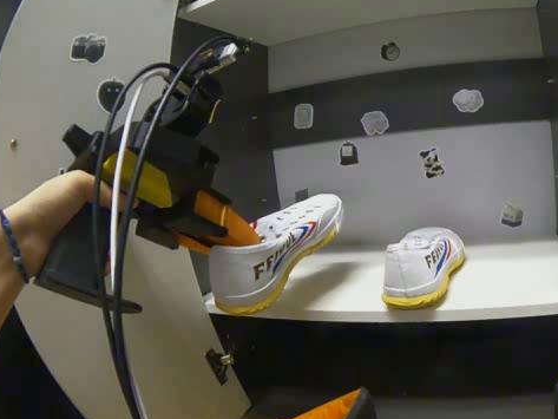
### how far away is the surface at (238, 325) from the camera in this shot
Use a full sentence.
The camera sees the surface at (238, 325) at a depth of 57.5 centimeters.

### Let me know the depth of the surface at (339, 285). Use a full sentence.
As far as I can tell, the surface at (339, 285) is 49.5 centimeters from the camera.

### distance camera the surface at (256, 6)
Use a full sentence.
The distance between the lens and the surface at (256, 6) is 50.6 centimeters.

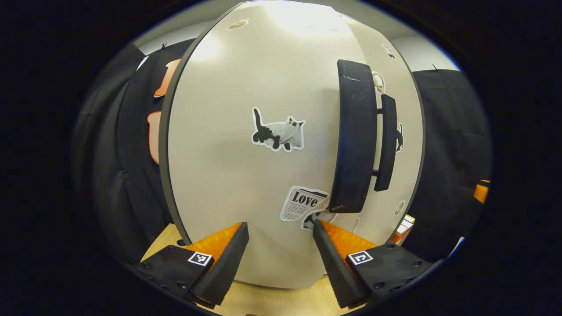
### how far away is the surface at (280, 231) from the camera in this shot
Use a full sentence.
The camera sees the surface at (280, 231) at a depth of 16.3 centimeters.

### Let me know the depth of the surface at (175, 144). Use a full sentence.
As far as I can tell, the surface at (175, 144) is 14.1 centimeters from the camera.

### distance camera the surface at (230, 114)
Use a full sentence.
The distance between the lens and the surface at (230, 114) is 13.5 centimeters.

